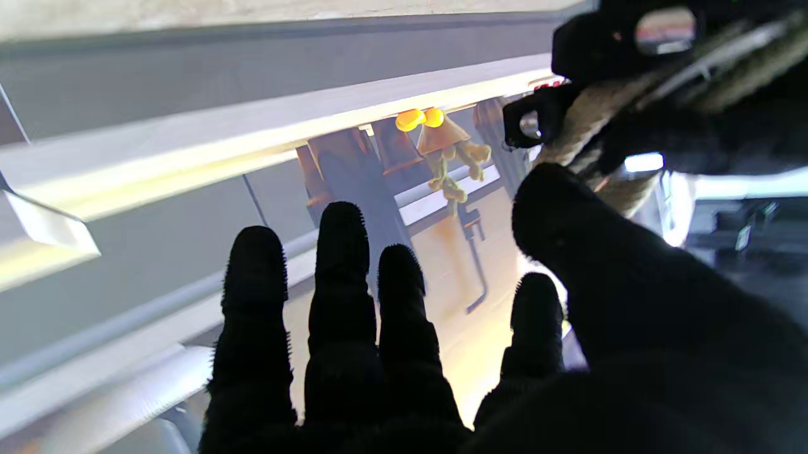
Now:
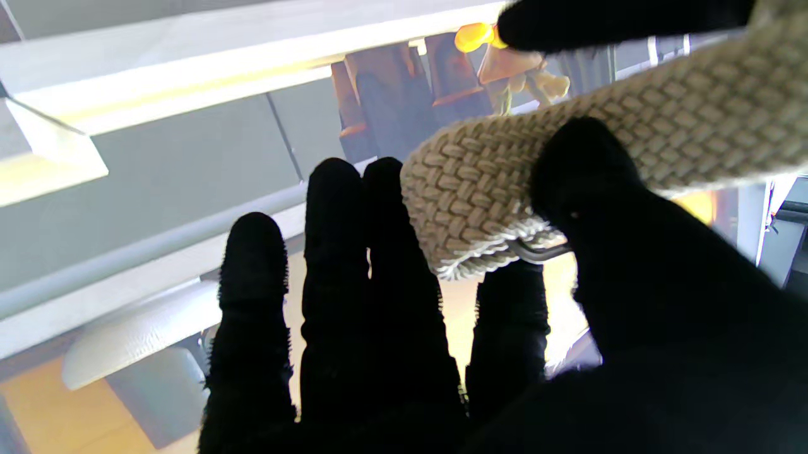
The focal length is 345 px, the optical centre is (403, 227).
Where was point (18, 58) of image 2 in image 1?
[22, 157]
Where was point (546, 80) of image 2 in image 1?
[471, 149]
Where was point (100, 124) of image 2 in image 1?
[94, 210]
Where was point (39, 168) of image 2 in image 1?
[33, 252]
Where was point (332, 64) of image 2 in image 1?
[297, 148]
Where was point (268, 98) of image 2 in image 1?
[244, 177]
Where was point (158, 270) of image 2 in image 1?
[141, 341]
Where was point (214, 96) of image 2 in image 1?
[197, 179]
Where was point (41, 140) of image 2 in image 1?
[38, 228]
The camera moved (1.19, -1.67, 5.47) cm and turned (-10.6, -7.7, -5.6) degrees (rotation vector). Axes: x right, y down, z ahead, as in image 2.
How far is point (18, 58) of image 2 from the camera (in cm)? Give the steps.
In image 1: (22, 157)
Lens distortion: too large to triangulate
Depth by eye ≈ 23.3 cm
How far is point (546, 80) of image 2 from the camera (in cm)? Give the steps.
In image 1: (471, 149)
Lens distortion: small
Without the rotation = (471, 149) rotated by (10.6, 7.7, 5.6) degrees = (538, 84)
Disparity in x = 538 - 546 = -8 px, too small to triangulate
Depth by eye ≈ 45.8 cm
